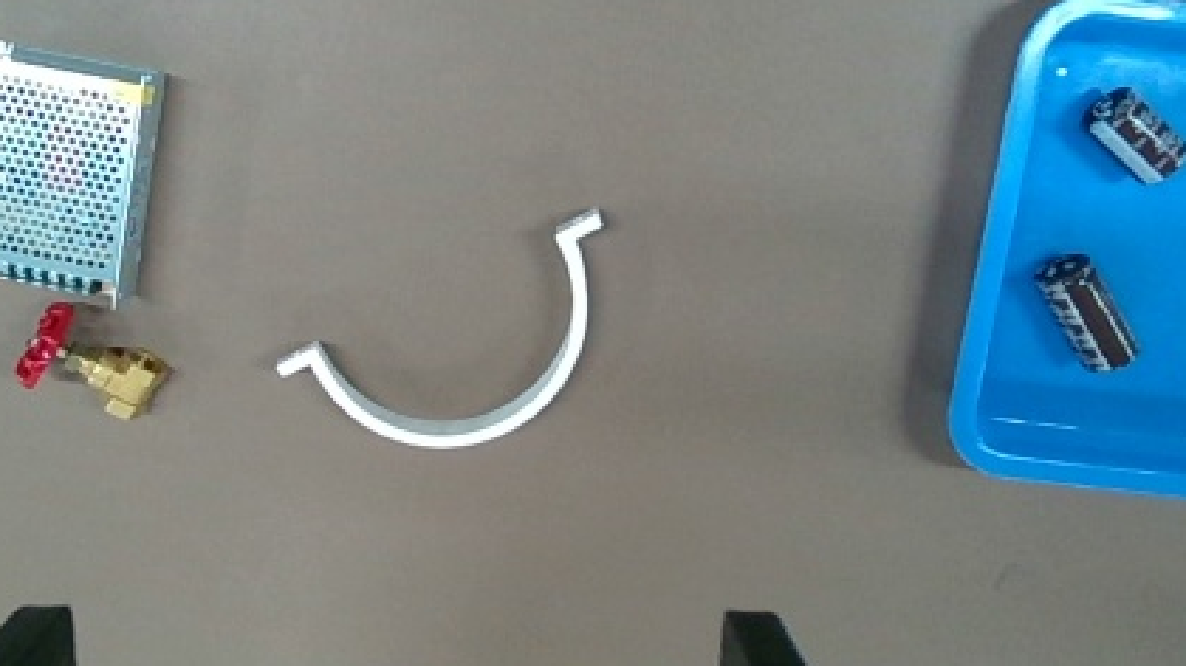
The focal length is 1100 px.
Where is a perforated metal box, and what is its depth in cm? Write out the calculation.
Location: (52, 145)
Edge pixels: (31, 283), (66, 54)
Size in the image = √((66 - 31)² + (283 - 54)²) = 232 px
Actual size ≈ 12.6 cm
Distance = focal length × actual size / size in the image = 1100 × 12.6 / 232 = 59.7 cm
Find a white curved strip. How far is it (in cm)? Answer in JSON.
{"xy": [410, 430], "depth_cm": 62.0}
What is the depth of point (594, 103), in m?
0.600
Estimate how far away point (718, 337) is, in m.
0.623
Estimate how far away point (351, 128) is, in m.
0.608
